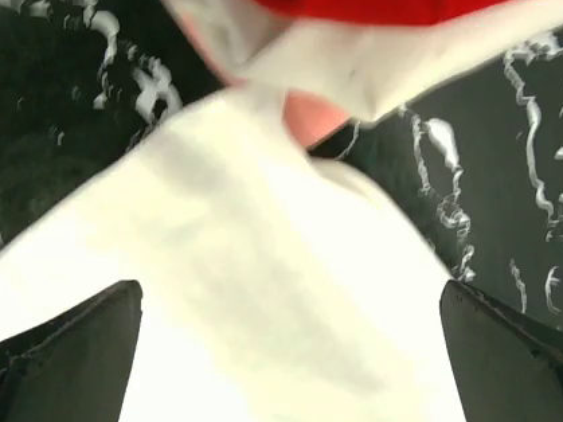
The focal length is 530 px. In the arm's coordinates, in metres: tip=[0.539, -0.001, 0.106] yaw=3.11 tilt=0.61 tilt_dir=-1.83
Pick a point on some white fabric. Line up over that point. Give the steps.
White fabric: at (292, 409)
Going straight down, the gripper lands at: (260, 216)
Gap right in the picture ≈ 0.013 m
Gap up in the picture ≈ -0.107 m
Picture right, in the arm's axes = (cos(yaw), sin(yaw)) = (cos(3.11), sin(3.11)) = (-1.000, 0.032)
Picture up, in the arm's axes = (-sin(yaw), cos(yaw)) = (-0.032, -1.000)
Move = gap right · picture right + gap up · picture up = 0.013 · (-1.000, 0.032) + (-0.107) · (-0.032, -1.000) = (-0.010, 0.107) m
Goal = tip + move = (0.539, -0.001) + (-0.010, 0.107) = (0.529, 0.106) m
Length of the move = √((-0.010)² + 0.107²) = 0.107 m
Lined up to begin with (within 0.02 m)? 0.107 ≥ 0.02, so no
